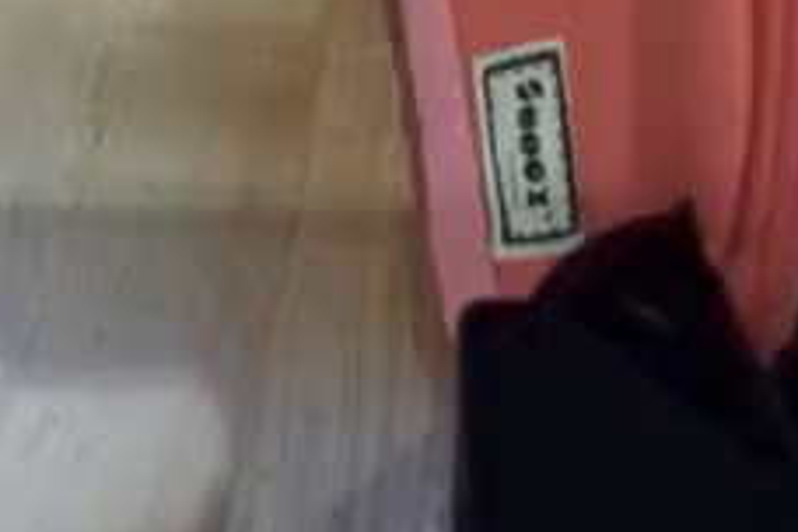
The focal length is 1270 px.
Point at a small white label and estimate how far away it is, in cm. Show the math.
Position in the image: (519, 75)
Endpoints: (518, 48), (537, 254)
Span in the image = √((537 - 518)² + (254 - 48)²) = 207 px
Physical span ≈ 3.4 cm
Depth = focal length × physical span / span in the image = 1270 × 3.4 / 207 = 20.9 cm
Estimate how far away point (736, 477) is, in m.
0.14
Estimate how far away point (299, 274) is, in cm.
25.7
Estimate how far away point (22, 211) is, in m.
0.25
